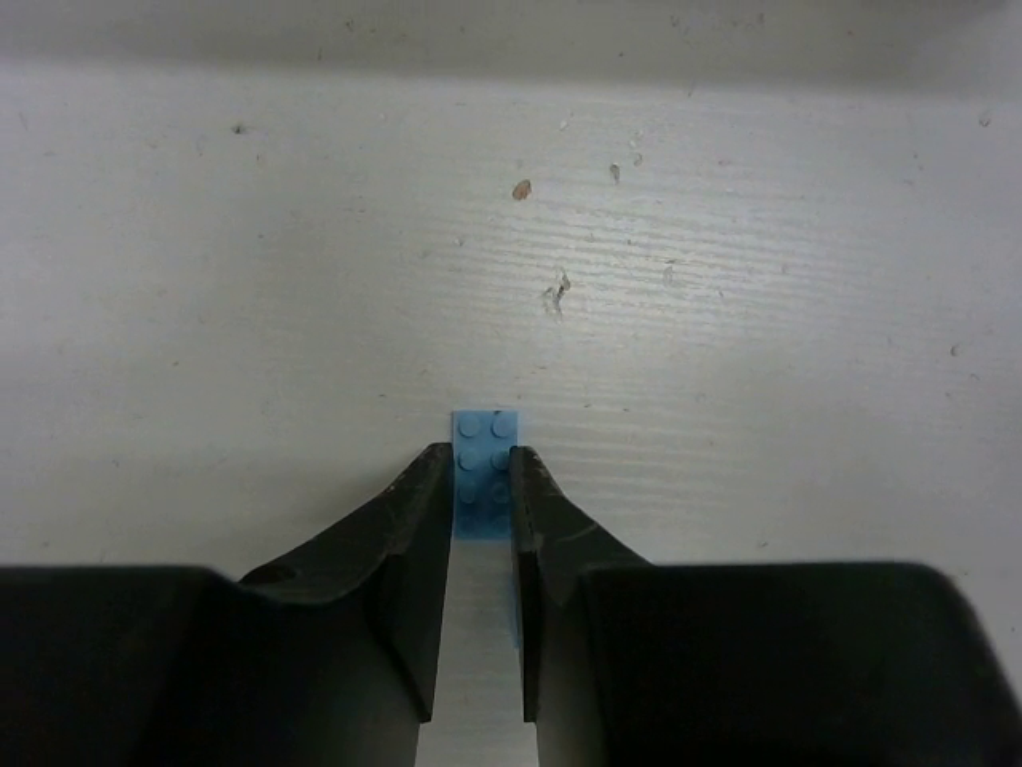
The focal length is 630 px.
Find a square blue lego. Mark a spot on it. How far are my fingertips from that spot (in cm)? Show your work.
Where the fingertips would meet: pixel (490, 460), depth ≈ 14.9 cm
Square blue lego: pixel (484, 432), depth ≈ 15.3 cm
Ahead = object depth - fingertip depth = 15.3 - 14.9 = 0.4 cm
Right of the fingertips ≈ -0.1 cm
Down from the fingertips ≈ -0.7 cm
Total distance = √(ahead² + right² + down²) = √(0.4² + (-0.1)² + (-0.7)²) = 0.8 cm
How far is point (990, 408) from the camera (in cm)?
16.8
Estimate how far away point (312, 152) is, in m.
0.151
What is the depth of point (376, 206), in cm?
15.3
